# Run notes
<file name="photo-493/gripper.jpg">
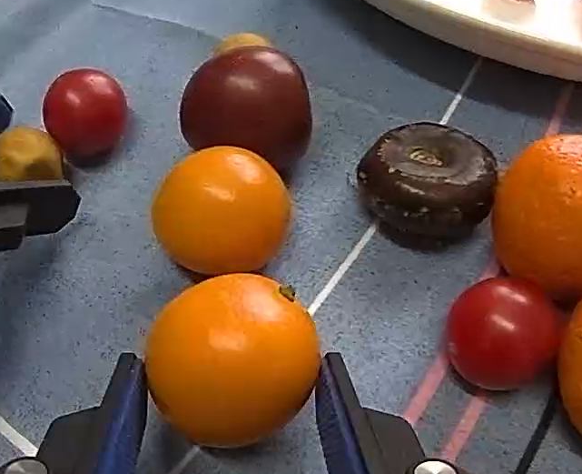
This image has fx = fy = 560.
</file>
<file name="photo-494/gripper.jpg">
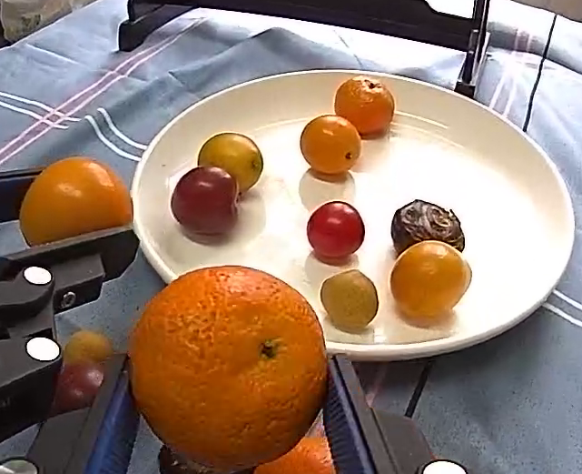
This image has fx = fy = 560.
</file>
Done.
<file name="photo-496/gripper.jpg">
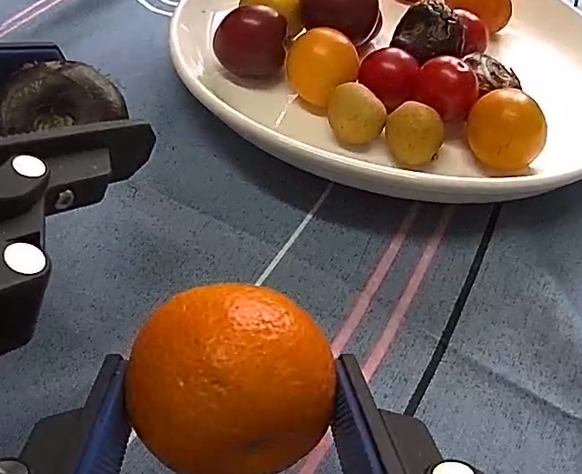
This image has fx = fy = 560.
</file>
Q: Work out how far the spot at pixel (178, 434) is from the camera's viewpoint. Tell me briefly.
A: Around 4.0 inches.
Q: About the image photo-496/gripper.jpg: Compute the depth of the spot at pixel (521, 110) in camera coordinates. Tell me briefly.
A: Looks like 8.8 inches.
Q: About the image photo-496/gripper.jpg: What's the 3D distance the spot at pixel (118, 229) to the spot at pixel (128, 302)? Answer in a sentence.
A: It's about 1.5 inches.
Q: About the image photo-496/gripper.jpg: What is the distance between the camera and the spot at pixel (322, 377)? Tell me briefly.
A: Maybe 4.3 inches.
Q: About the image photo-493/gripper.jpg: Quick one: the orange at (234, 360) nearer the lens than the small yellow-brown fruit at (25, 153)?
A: Yep.
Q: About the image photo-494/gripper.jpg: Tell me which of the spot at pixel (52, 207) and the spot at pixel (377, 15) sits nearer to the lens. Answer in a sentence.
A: The nearer one is the spot at pixel (52, 207).
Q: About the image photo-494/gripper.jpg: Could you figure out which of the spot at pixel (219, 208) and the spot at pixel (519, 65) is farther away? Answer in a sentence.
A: My answer is the spot at pixel (519, 65).
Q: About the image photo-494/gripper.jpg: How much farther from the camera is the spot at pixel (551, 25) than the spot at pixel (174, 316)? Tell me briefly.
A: 18.5 inches farther.
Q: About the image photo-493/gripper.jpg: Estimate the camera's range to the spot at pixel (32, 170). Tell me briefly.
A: 6.5 inches, roughly.
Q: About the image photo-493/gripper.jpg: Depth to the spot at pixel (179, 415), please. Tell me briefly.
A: Roughly 4.3 inches.
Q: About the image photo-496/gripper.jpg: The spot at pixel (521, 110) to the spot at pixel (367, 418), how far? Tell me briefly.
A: 6.9 inches or so.
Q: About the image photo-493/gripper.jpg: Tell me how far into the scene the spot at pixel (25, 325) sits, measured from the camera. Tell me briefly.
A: Maybe 6.0 inches.
